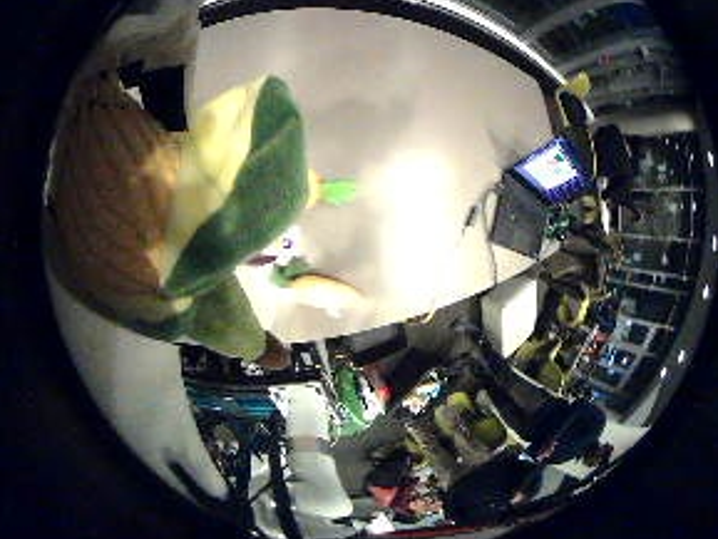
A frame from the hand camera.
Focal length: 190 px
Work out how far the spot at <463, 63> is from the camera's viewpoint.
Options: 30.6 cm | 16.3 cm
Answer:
30.6 cm
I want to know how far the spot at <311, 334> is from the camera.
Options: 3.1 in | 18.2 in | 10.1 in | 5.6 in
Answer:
18.2 in
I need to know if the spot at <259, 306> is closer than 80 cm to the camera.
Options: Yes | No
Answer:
Yes
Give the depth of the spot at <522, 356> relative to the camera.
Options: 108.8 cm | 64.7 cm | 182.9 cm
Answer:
182.9 cm
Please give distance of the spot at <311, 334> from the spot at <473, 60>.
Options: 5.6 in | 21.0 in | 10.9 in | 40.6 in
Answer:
40.6 in
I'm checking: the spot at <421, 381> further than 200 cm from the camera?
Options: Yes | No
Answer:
No
